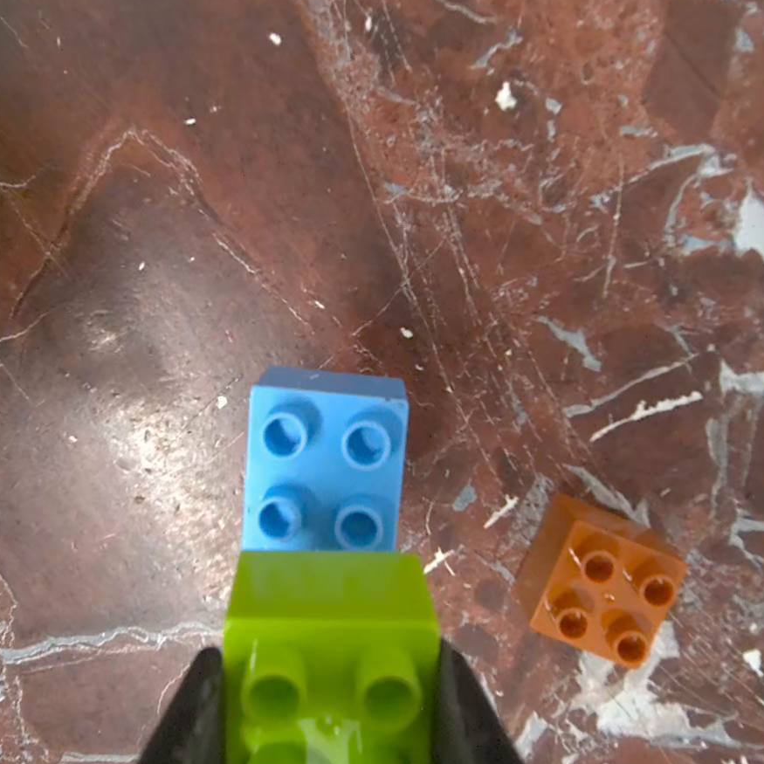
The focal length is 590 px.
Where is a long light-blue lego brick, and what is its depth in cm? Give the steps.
Position in the image: (328, 422)
Opposite edges: (247, 457), (403, 468)
Apparent size = sqrt((403 - 247)**2 + (468 - 457)**2) = 156 px
Physical size ~ 3.1 cm
Depth = focal length * physical size / apparent size = 590 * 3.1 / 156 = 11.7 cm
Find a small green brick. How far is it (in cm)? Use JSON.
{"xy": [334, 636], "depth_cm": 8.6}
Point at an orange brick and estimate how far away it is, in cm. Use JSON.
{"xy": [602, 574], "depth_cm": 15.4}
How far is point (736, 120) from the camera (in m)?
0.156
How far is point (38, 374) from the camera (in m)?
0.182
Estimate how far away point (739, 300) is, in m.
0.162
